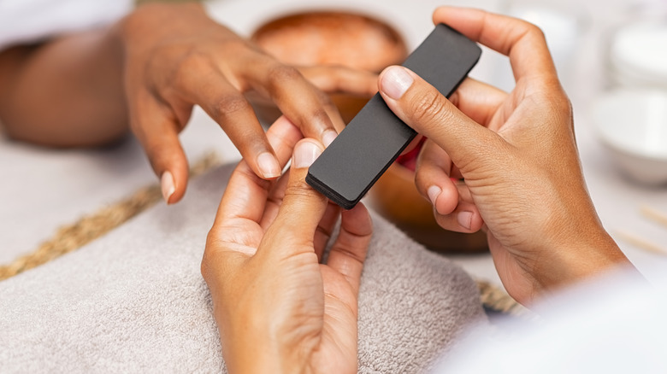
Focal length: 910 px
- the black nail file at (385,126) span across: 0.9 in.
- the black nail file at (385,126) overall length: 3.5 in.
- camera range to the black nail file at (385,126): 15.2 in.
